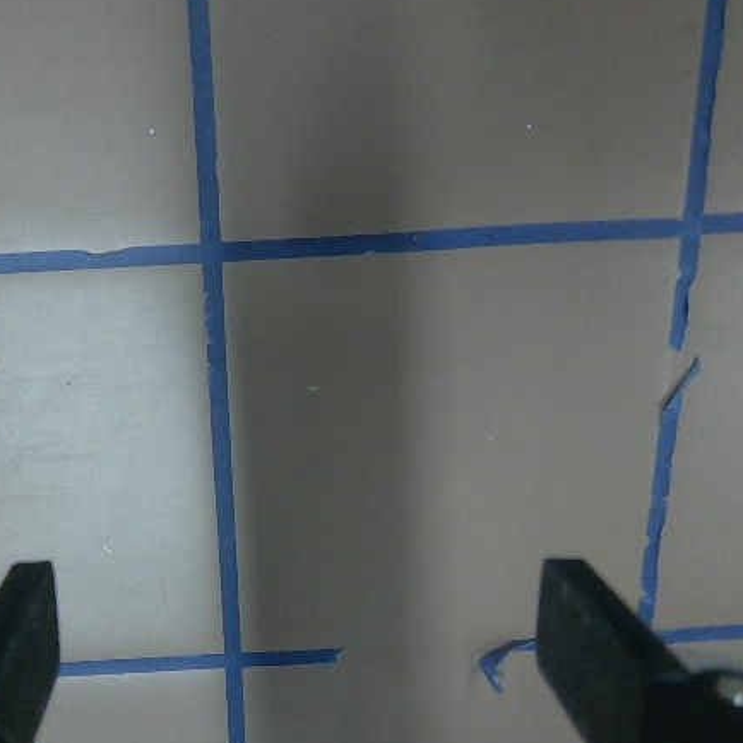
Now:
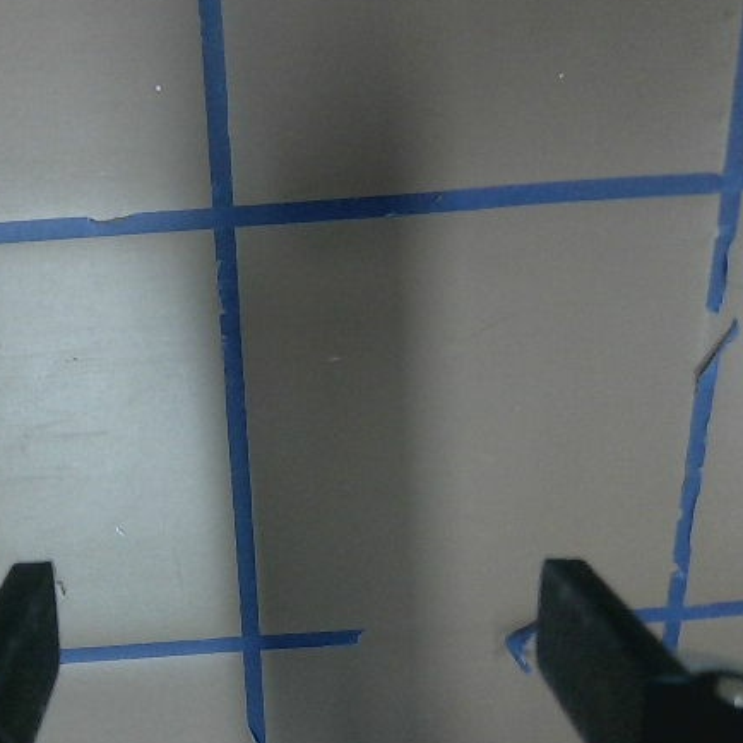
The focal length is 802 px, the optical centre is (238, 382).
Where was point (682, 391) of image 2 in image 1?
[647, 423]
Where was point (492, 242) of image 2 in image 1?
[465, 280]
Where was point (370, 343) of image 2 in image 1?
[350, 373]
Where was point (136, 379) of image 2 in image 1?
[126, 403]
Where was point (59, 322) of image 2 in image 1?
[53, 349]
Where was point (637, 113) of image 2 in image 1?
[602, 162]
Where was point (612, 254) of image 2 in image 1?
[579, 293]
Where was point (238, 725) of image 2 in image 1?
[220, 740]
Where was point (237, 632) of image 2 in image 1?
[219, 649]
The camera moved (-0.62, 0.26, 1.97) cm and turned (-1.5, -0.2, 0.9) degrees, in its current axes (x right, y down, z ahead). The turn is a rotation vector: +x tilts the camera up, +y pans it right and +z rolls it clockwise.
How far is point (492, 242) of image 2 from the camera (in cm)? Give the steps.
Same point in image 1: (465, 280)
Lens distortion: small
Corrected for the turn = (465, 280) rotated by (1.5, 0.2, -0.9) degrees = (467, 255)
Disparity in x = 467 - 492 = -25 px
Pixels from centre = 467 - 238 = 229 px
Depth = (focal length * move right - pixels from centre * move ahead) / disparity = (802 * (-0.62) - 229 * 1.97) / (-25) = (-497.24 - 451.13) / (-25) = -948.37 / (-25) = 37.9 cm
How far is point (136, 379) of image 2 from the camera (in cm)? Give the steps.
Same point in image 1: (126, 403)
Lens distortion: small
Corrected for the turn = (126, 403) rotated by (1.5, 0.2, -0.9) degrees = (129, 384)
Disparity in x = 129 - 136 = -7 px, too small to triangulate
Depth by eye ≈ 40.3 cm
